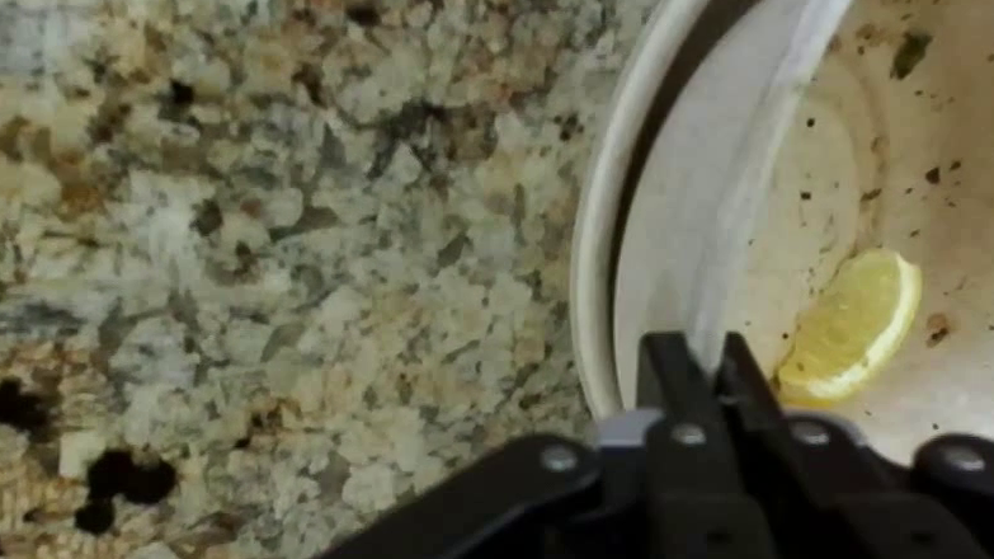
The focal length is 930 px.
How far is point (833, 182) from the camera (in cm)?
27.7
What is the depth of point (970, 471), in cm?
11.9
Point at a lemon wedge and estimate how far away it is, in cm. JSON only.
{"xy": [856, 325], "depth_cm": 27.2}
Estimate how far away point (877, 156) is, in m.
0.28
